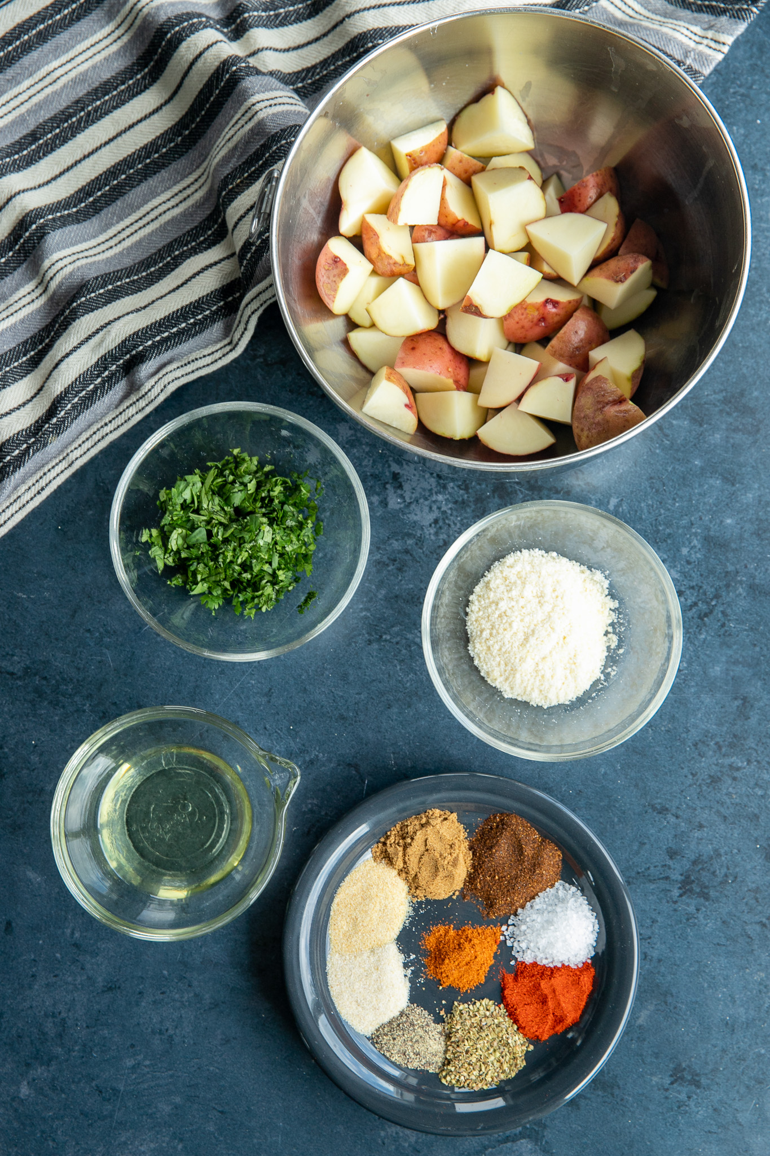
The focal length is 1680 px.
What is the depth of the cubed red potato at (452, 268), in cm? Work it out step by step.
Opposite edges: (447, 240), (447, 308)
Actual span ≈ 2.8 cm
Span in the image = 308 - 240 = 68 px
Distance from the camera = focal length · actual span / span in the image = 1680 · 2.8 / 68 = 69.2 cm
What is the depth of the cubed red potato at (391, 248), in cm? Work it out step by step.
Opposite edges: (385, 215), (385, 276)
Actual span ≈ 2.5 cm
Span in the image = 276 - 215 = 61 px
Distance from the camera = focal length · actual span / span in the image = 1680 · 2.5 / 61 = 68.9 cm
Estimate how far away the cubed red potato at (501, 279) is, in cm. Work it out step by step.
Opposite edges: (509, 255), (478, 316)
Actual span ≈ 2.8 cm
Span in the image = √((509 - 478)² + (316 - 255)²) = 68 px
Distance from the camera = focal length · actual span / span in the image = 1680 · 2.8 / 68 = 69.2 cm
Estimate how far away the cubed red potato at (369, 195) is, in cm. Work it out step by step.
Opposite edges: (359, 147), (359, 234)
Actual span ≈ 3.6 cm
Span in the image = 234 - 147 = 87 px
Distance from the camera = focal length · actual span / span in the image = 1680 · 3.6 / 87 = 69.5 cm
